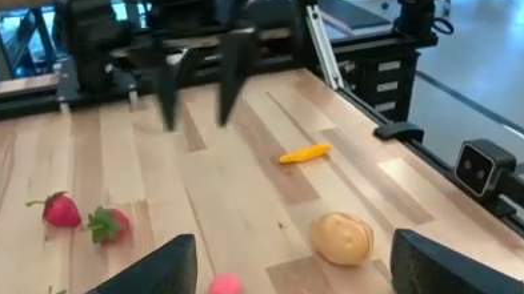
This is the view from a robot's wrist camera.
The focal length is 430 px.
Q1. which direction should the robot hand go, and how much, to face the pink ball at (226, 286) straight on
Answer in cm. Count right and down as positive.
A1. (-3.2, 14.2)

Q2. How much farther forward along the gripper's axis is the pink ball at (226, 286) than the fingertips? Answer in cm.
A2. 19.3

